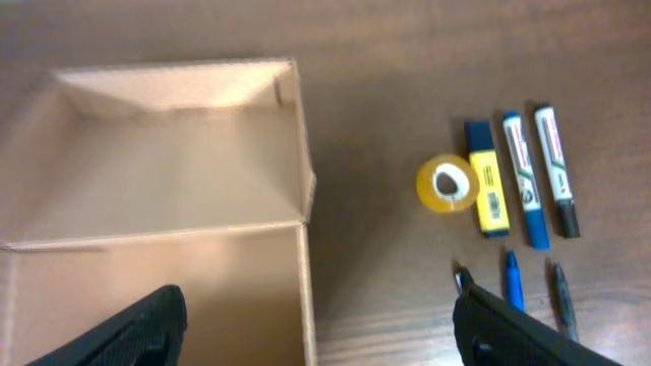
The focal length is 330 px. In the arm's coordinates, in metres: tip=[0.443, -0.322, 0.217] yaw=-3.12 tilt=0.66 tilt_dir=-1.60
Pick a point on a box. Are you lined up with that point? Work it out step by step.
Box: at (157, 176)
Going straight down, the gripper lands at: (314, 265)
Gap right in the image: about -0.123 m
Gap up in the image: about 0.069 m
Image right, in the arm's axes = (cos(yaw), sin(yaw)) = (cos(-3.12), sin(-3.12)) = (-1.000, -0.022)
Image up, in the arm's axes = (-sin(yaw), cos(yaw)) = (0.022, -1.000)
Move = gap right * image right + gap up * image up = -0.123 * (-1.000, -0.022) + 0.069 * (0.022, -1.000) = (0.125, -0.066) m
Goal = tip + move = (0.443, -0.322) + (0.125, -0.066) = (0.568, -0.388) m
Length of the move = sqrt(0.125^2 + (-0.066)^2) = 0.141 m
Lined up (within 0.02 m)? 0.141 >= 0.02, so no
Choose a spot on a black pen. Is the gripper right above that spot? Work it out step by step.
Black pen: at (566, 309)
Going straight down, the gripper lands at: (314, 265)
Gap right in the image: about 0.241 m
Gap up in the image: about -0.038 m
Image right, in the arm's axes = (cos(yaw), sin(yaw)) = (cos(-3.12), sin(-3.12)) = (-1.000, -0.022)
Image up, in the arm's axes = (-sin(yaw), cos(yaw)) = (0.022, -1.000)
Move = gap right * image right + gap up * image up = 0.241 * (-1.000, -0.022) + (-0.038) * (0.022, -1.000) = (-0.242, 0.033) m
Goal = tip + move = (0.443, -0.322) + (-0.242, 0.033) = (0.201, -0.289) m
Length of the move = sqrt((-0.242)^2 + 0.033^2) = 0.244 m
Lined up (within 0.02 m)? 0.244 >= 0.02, so no
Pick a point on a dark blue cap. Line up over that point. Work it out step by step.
Dark blue cap: at (534, 218)
Going straight down, the gripper lands at: (314, 265)
Gap right in the image: about 0.214 m
Gap up in the image: about 0.047 m
Image right, in the arm's axes = (cos(yaw), sin(yaw)) = (cos(-3.12), sin(-3.12)) = (-1.000, -0.022)
Image up, in the arm's axes = (-sin(yaw), cos(yaw)) = (0.022, -1.000)
Move = gap right * image right + gap up * image up = 0.214 * (-1.000, -0.022) + 0.047 * (0.022, -1.000) = (-0.213, -0.052) m
Goal = tip + move = (0.443, -0.322) + (-0.213, -0.052) = (0.230, -0.374) m
Length of the move = sqrt((-0.213)^2 + (-0.052)^2) = 0.219 m
Already lined up (within 0.02 m)? 0.219 >= 0.02, so no
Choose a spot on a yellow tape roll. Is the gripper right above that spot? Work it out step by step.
Yellow tape roll: at (451, 166)
Going straight down, the gripper lands at: (314, 265)
Gap right in the image: about 0.131 m
Gap up in the image: about 0.096 m
Image right, in the arm's axes = (cos(yaw), sin(yaw)) = (cos(-3.12), sin(-3.12)) = (-1.000, -0.022)
Image up, in the arm's axes = (-sin(yaw), cos(yaw)) = (0.022, -1.000)
Move = gap right * image right + gap up * image up = 0.131 * (-1.000, -0.022) + 0.096 * (0.022, -1.000) = (-0.129, -0.099) m
Goal = tip + move = (0.443, -0.322) + (-0.129, -0.099) = (0.314, -0.421) m
Length of the move = sqrt((-0.129)^2 + (-0.099)^2) = 0.163 m
Lined up (within 0.02 m)? 0.163 >= 0.02, so no
